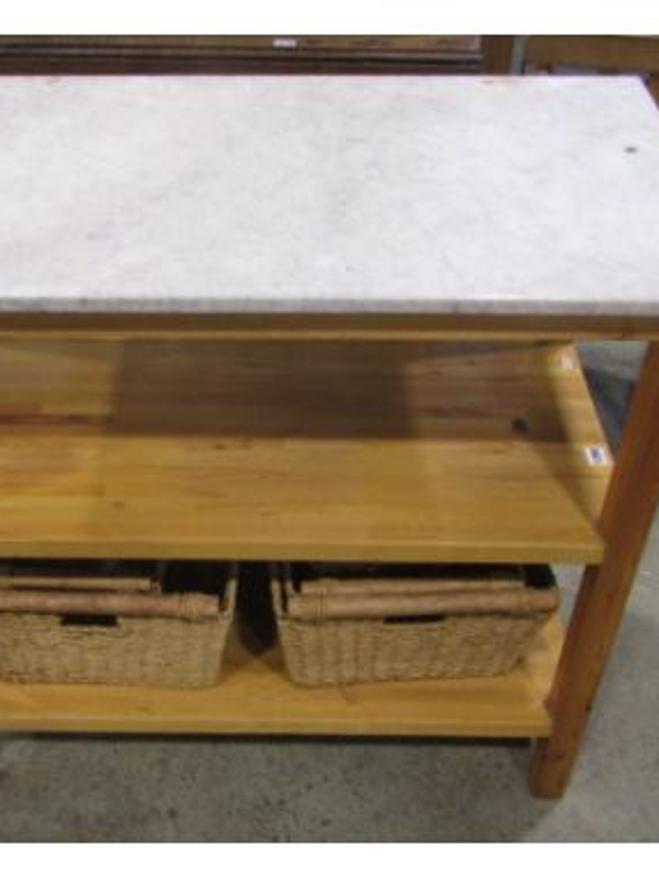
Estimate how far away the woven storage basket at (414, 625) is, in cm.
134.0
